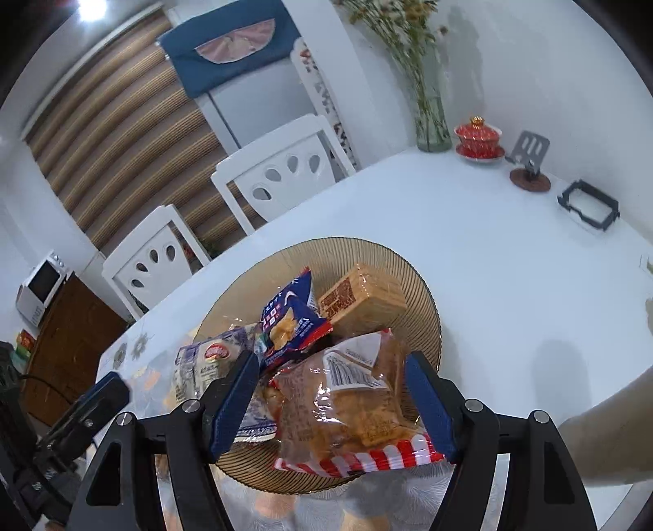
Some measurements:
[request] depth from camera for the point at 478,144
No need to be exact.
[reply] 0.39 m
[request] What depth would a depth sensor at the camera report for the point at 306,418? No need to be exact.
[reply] 0.13 m
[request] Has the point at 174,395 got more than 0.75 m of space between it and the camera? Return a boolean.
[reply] false
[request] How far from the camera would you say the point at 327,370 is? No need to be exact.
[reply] 0.15 m
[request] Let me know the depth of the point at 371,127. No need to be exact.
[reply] 0.58 m
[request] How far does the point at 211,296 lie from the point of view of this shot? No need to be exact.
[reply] 0.47 m
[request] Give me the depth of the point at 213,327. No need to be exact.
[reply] 0.29 m
